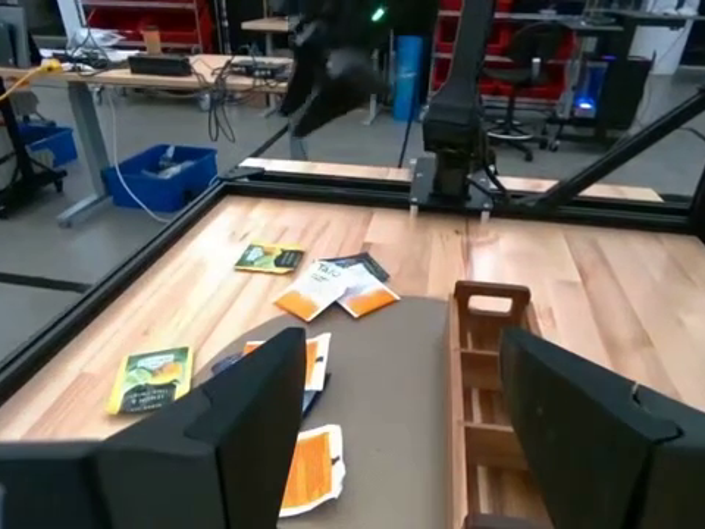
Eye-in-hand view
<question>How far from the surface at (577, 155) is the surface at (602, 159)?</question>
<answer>331 centimetres</answer>
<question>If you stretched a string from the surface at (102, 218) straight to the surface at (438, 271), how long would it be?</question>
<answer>251 centimetres</answer>
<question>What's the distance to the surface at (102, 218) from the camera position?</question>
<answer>261 centimetres</answer>
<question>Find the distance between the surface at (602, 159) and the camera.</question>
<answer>66 centimetres</answer>
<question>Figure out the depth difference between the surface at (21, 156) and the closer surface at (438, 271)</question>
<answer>207 centimetres</answer>
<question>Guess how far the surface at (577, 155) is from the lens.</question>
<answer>359 centimetres</answer>
